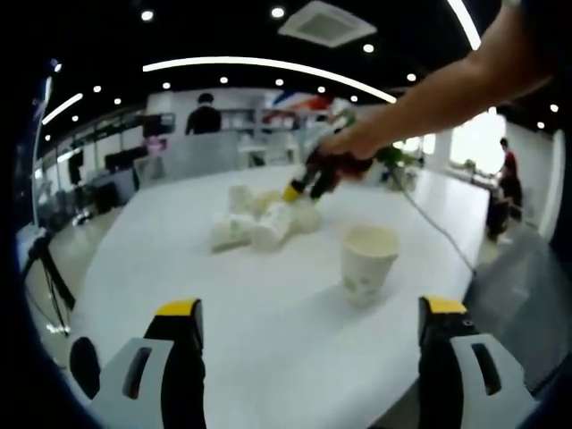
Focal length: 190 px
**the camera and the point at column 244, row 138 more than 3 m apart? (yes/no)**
yes

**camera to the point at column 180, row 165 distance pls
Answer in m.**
0.93 m

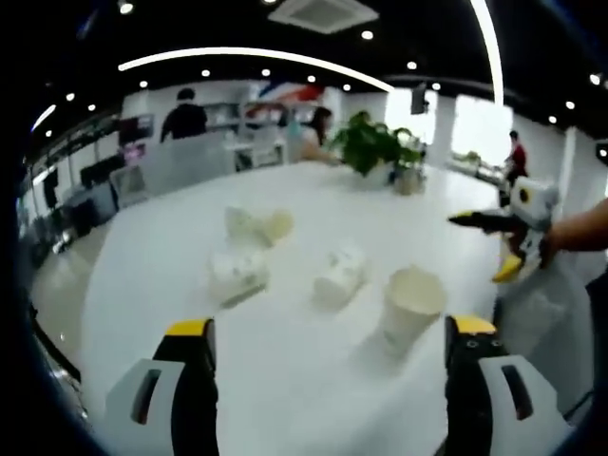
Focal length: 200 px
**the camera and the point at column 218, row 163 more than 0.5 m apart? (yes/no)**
yes

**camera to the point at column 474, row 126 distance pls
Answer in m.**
3.60 m

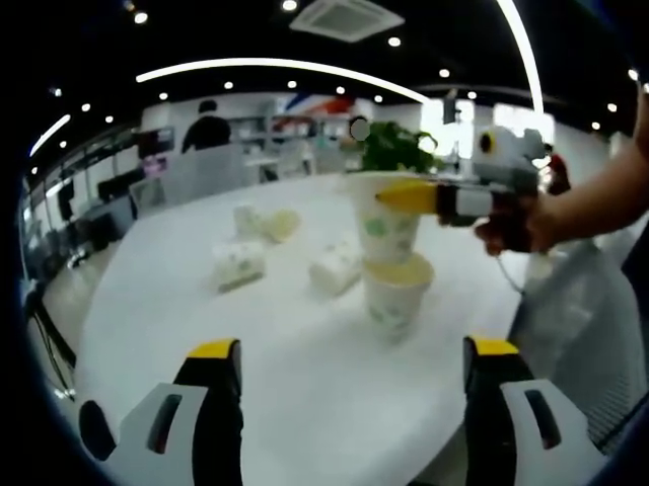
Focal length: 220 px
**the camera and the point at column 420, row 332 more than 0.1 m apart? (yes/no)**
yes

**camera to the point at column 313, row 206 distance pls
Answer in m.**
0.70 m

